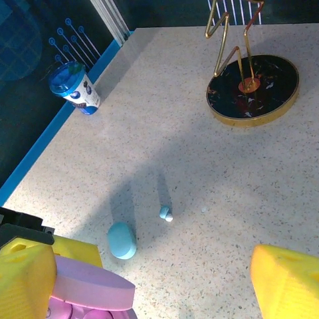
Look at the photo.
the closed light blue case located at (121, 240) distance along gripper axis: 24.5 centimeters
fingertip plane to the tiny light blue earbud located at (165, 214): 26.7 centimeters
